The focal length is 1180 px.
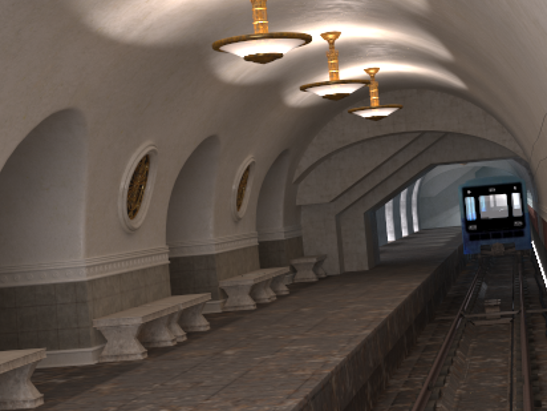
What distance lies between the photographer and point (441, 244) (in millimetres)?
40194

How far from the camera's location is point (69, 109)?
12.6 meters

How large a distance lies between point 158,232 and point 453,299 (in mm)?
14467

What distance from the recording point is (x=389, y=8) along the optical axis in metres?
13.5

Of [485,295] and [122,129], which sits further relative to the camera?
[485,295]

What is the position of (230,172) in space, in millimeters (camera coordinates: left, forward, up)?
(740, 20462, 581)

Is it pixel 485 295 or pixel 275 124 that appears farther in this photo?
pixel 485 295

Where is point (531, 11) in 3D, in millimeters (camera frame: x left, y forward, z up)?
(-1402, 6280, 1051)

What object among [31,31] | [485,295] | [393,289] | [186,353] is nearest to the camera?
[31,31]

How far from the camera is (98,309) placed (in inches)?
566

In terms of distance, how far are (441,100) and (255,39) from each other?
1488 centimetres

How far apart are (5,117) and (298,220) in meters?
16.7

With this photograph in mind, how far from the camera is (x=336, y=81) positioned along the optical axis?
15950 mm

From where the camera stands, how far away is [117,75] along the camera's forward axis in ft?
42.9

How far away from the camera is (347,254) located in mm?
28561

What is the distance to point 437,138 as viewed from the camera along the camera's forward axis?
2727 cm

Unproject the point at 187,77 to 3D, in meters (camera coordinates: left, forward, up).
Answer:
(1.10, 15.22, 1.65)

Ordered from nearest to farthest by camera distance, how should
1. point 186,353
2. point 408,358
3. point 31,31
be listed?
point 31,31
point 186,353
point 408,358

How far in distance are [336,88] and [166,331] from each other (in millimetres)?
3998

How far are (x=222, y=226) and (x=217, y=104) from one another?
3.65 m

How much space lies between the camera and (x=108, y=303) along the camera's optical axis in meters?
14.7

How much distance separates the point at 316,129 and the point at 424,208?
38.3 metres
